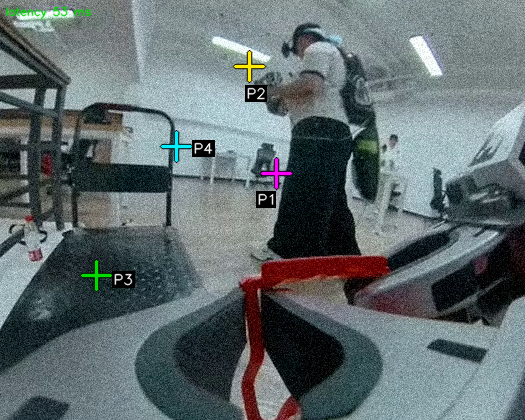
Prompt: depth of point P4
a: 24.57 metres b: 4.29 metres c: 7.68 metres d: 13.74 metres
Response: b

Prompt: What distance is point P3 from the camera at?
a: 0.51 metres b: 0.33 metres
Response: a

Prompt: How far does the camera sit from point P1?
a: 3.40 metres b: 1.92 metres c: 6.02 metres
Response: c

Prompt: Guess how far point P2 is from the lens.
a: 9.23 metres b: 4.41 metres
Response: b

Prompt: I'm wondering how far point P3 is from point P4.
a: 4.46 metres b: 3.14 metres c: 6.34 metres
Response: a

